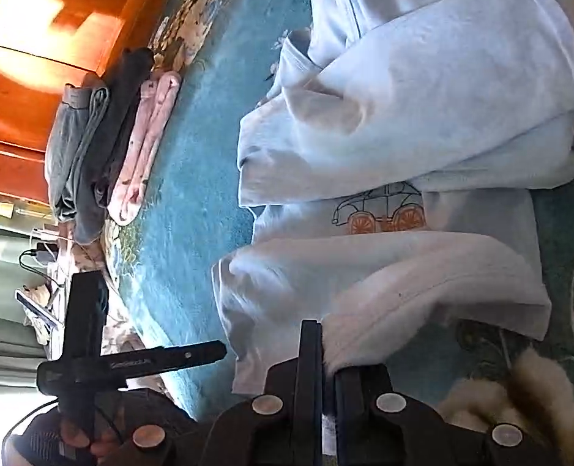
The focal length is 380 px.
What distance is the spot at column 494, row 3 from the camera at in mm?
145mm

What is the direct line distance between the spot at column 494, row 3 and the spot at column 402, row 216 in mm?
154mm

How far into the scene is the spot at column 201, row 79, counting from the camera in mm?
605mm

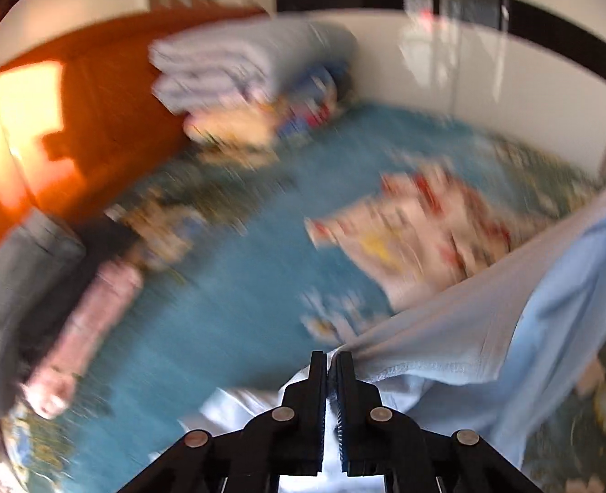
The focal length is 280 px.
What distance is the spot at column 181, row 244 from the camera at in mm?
496mm

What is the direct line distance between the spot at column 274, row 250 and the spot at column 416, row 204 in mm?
233mm

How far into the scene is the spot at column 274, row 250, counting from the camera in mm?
455mm

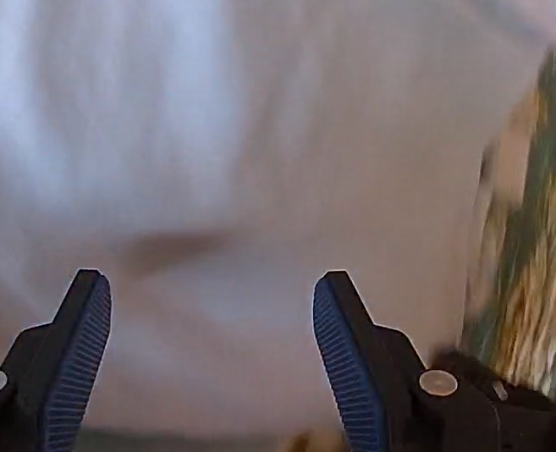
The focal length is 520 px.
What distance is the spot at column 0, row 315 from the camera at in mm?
126mm

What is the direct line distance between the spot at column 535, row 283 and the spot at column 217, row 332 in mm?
488mm

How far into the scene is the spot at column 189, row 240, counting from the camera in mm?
164mm

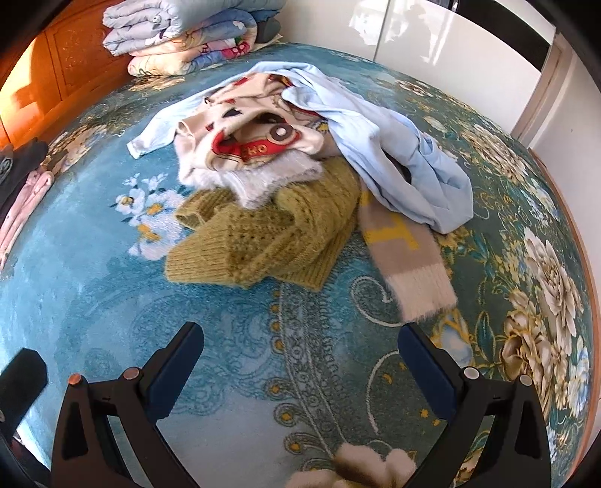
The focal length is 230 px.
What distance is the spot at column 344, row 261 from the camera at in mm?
219mm

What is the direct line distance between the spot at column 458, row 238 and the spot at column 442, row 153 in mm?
128mm

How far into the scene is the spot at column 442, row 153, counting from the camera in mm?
263mm

